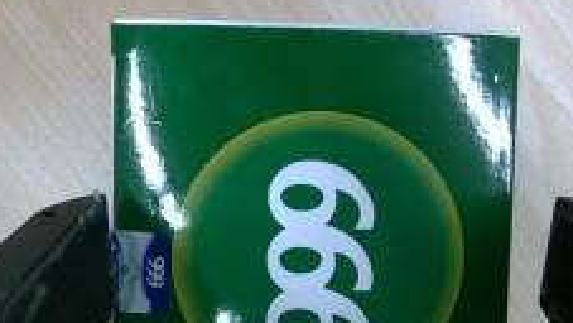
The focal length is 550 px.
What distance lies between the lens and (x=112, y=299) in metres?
0.101

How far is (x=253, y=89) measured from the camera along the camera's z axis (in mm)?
101

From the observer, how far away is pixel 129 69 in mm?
99

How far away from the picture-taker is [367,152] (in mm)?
103

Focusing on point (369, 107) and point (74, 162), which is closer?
point (369, 107)

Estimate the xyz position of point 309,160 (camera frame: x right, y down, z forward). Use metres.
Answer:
(0.004, 0.000, 0.102)

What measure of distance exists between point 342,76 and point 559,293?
2.09 inches

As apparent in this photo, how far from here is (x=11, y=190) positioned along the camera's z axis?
17.2 centimetres

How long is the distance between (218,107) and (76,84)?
9.1 cm

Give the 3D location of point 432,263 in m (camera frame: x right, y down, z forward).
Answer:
(0.028, 0.019, 0.104)

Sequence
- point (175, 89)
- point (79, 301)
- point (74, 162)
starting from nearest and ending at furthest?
point (79, 301) < point (175, 89) < point (74, 162)

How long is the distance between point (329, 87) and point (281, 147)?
0.014m

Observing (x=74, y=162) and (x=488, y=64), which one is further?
(x=74, y=162)

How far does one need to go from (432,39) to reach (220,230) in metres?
0.053

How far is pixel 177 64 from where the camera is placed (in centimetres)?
10.0

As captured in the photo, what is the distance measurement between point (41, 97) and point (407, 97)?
0.397 feet

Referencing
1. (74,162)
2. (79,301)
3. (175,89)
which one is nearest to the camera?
(79,301)

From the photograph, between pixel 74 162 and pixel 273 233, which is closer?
pixel 273 233

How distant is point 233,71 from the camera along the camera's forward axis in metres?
0.101

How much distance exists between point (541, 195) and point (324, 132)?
0.115 meters

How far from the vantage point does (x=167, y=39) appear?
0.327ft

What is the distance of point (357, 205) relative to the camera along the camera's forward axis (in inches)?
4.05

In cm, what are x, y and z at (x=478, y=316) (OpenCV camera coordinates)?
(3.7, 3.0, 10.5)
